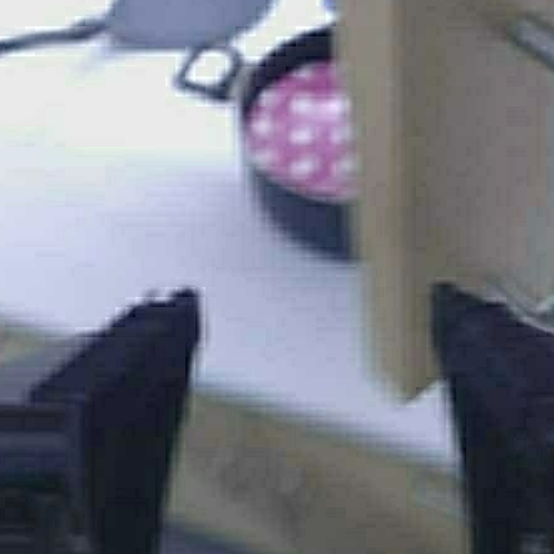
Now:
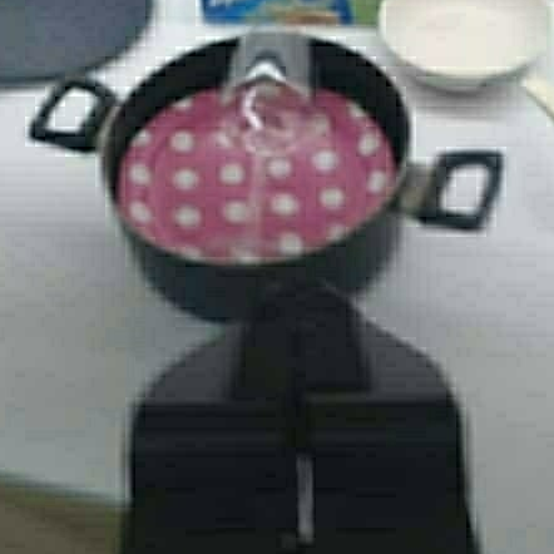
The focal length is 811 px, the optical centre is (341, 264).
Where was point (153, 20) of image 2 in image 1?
[277, 4]
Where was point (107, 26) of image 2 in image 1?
[236, 6]
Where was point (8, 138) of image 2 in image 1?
[144, 94]
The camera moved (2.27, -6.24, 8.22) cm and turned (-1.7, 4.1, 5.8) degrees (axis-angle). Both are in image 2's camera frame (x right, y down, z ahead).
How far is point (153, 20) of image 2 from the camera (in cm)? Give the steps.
Same point in image 1: (277, 4)
Lens distortion: small
With the camera's turn undone = (277, 4) rotated by (1.7, -4.1, -5.8) degrees = (190, -14)
Shift in x = 190 - 153 = 37 px
Pixels from centre = 190 - 341 = -151 px
Depth = (focal length * move right - pixels from centre * move ahead) / shift = (811 * 2.27 - (-151) * 8.22) / 37 = (1840.97 - (-1241.22)) / 37 = 3082.19 / 37 = 83.3 cm
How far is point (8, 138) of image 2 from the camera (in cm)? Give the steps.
Same point in image 1: (144, 94)
Lens distortion: small
With the camera's turn undone = (144, 94) rotated by (1.7, -4.1, -5.8) degrees = (62, 89)
Shift in x = 62 - 8 = 54 px
Pixels from centre = 62 - 341 = -279 px
Depth = (focal length * move right - pixels from centre * move ahead) / shift = (811 * 2.27 - (-279) * 8.22) / 54 = (1840.97 - (-2293.38)) / 54 = 4134.35 / 54 = 76.6 cm
